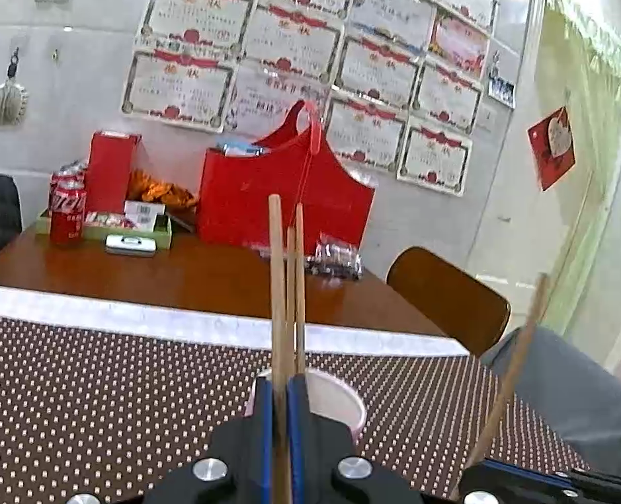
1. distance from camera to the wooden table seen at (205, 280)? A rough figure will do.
About 69 cm.
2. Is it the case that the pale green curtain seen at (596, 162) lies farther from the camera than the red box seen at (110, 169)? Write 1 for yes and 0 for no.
1
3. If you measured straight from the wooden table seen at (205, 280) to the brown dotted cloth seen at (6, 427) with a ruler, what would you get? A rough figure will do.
About 46 cm.
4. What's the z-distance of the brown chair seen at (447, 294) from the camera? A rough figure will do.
About 100 cm.
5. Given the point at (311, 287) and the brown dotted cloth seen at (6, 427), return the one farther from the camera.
The point at (311, 287).
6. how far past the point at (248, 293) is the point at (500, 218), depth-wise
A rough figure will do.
About 91 cm.
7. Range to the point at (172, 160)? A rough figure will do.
About 101 cm.
